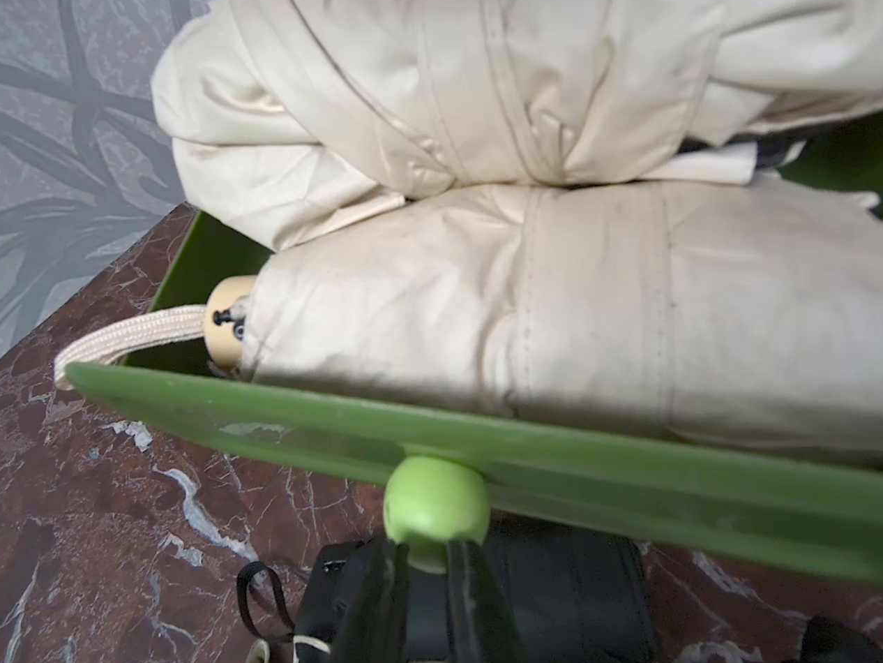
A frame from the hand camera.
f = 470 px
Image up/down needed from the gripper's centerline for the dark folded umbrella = down
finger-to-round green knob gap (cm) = 1.3
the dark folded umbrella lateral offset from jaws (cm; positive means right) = 5.7
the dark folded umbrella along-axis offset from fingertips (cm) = 5.5
